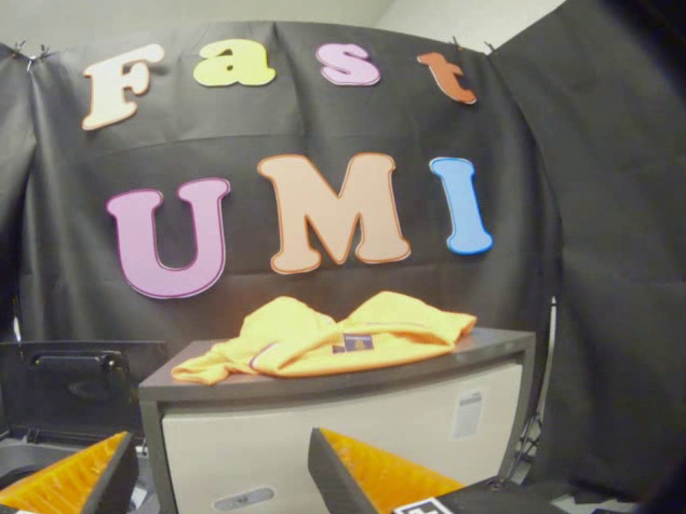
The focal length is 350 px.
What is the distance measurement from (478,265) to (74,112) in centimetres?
116.5

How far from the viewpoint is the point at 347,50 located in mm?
906

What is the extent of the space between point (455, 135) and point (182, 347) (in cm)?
97.5

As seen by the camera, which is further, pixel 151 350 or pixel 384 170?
pixel 384 170

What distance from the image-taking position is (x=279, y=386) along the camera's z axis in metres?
0.243

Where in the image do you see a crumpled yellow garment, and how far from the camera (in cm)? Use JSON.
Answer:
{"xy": [336, 337], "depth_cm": 30.7}

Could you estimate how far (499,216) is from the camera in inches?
36.77

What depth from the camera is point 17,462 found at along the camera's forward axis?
1.009ft

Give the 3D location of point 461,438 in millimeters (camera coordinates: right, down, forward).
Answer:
(134, 193, 295)

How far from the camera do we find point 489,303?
0.894 meters

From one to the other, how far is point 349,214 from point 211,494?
0.695 meters

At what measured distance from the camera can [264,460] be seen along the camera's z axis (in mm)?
240

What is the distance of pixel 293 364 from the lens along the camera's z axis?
0.253 m

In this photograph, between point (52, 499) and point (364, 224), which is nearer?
point (52, 499)

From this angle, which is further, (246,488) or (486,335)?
(486,335)

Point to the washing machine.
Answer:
[32, 468]

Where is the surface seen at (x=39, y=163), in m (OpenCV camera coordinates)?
(-0.729, -0.309, 0.624)

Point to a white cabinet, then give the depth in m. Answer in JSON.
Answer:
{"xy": [271, 455], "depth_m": 0.242}

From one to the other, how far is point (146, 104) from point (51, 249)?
500 mm

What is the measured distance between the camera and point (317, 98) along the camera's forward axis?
84.5 cm
